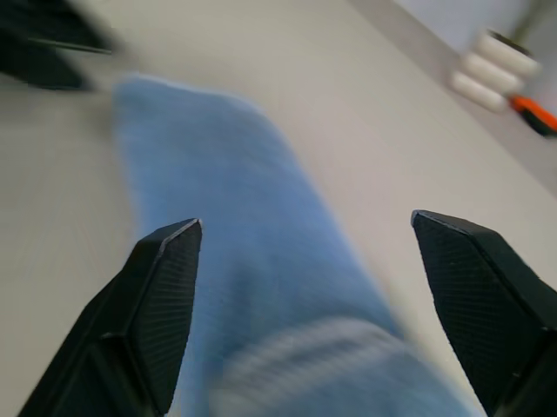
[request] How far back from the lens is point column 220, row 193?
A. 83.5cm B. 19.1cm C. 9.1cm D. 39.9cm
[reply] B. 19.1cm
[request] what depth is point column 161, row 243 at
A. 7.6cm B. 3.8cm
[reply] A. 7.6cm
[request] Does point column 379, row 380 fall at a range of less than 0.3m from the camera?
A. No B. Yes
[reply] B. Yes
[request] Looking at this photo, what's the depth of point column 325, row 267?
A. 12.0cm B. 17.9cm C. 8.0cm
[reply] B. 17.9cm
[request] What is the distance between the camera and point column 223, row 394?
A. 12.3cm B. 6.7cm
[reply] A. 12.3cm
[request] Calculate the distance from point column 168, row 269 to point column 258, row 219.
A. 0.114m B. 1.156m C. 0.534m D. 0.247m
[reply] A. 0.114m
